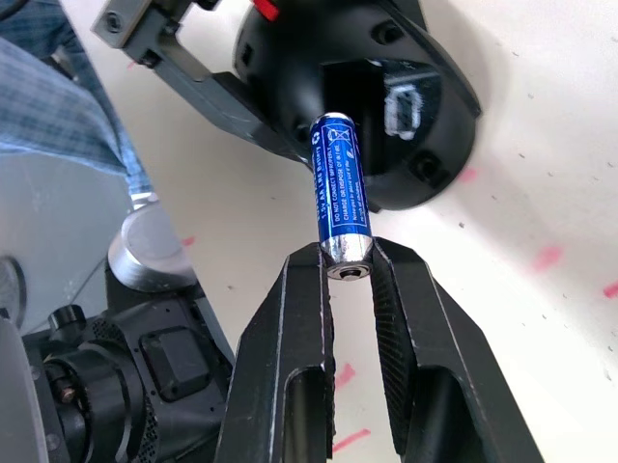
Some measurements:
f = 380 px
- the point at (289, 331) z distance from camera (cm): 6.4
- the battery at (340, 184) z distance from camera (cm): 10.1
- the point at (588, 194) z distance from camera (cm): 11.5
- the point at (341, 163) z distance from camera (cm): 10.5
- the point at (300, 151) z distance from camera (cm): 13.4
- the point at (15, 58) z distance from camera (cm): 54.7
